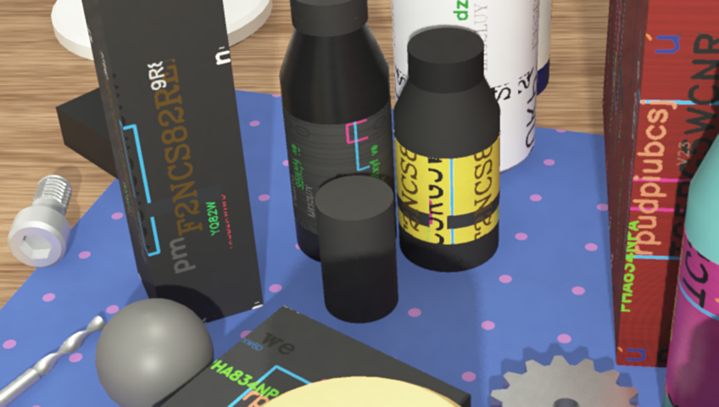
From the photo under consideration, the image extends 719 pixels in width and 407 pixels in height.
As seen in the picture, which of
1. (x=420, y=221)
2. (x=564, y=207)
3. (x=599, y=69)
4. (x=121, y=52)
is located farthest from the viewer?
(x=599, y=69)

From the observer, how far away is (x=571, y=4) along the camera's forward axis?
0.70 metres

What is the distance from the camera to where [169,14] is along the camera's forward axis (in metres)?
0.41

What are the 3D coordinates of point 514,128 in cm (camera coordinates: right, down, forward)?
(7.0, -3.4, 54.4)

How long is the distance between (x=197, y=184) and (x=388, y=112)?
0.09 m

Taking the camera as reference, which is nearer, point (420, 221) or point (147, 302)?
point (147, 302)

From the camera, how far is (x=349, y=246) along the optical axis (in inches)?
17.94

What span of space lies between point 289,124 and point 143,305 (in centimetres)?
10.0

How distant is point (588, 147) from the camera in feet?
1.88

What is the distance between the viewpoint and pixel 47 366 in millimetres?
462

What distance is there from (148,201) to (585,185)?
0.21 metres

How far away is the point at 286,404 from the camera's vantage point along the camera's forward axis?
0.27 m

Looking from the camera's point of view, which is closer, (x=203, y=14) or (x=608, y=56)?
(x=203, y=14)

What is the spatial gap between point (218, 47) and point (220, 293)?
10.8cm

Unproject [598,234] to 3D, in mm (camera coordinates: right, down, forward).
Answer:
(103, 13, 517)

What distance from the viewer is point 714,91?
377 mm

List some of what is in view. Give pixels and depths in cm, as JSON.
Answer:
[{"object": "bottle", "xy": [447, 153], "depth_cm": 46.7}, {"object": "bolt", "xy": [42, 225], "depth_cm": 50.6}]

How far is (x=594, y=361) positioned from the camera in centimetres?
45.2
